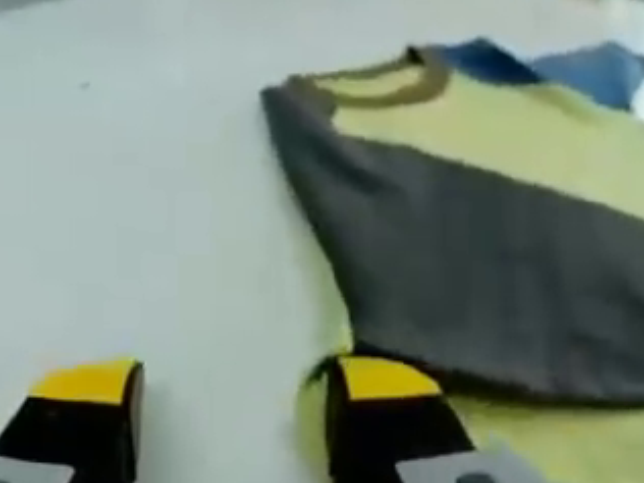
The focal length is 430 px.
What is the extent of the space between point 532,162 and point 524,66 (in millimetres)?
129

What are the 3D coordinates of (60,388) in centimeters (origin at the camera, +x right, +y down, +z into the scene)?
(-5.8, 3.7, 8.4)

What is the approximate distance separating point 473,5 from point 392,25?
24.0cm

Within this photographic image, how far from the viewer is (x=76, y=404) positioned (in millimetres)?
79

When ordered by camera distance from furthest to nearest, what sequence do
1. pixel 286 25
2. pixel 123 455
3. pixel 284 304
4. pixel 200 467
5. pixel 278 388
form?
1. pixel 286 25
2. pixel 284 304
3. pixel 278 388
4. pixel 200 467
5. pixel 123 455

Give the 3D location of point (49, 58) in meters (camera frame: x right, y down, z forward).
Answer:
(-0.273, -0.184, 0.349)

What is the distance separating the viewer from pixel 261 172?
0.708 feet

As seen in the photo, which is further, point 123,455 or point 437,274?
point 437,274

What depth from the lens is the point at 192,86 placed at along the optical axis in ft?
0.965

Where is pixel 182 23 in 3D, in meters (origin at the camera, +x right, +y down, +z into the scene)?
(-0.153, -0.249, 0.433)

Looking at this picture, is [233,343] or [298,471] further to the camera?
[233,343]

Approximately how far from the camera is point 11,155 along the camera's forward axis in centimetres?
21.4

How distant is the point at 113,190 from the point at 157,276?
0.067 metres

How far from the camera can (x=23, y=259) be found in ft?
0.512

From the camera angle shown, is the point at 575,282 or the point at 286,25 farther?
the point at 286,25

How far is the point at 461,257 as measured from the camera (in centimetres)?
16.8

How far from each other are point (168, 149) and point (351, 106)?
0.117 meters

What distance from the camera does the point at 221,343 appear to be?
0.141m

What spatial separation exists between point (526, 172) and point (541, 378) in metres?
0.135

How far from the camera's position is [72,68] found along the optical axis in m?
0.325

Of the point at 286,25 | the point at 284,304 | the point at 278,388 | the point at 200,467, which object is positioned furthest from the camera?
the point at 286,25

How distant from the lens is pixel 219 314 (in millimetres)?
150

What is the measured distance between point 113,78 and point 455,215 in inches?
11.11
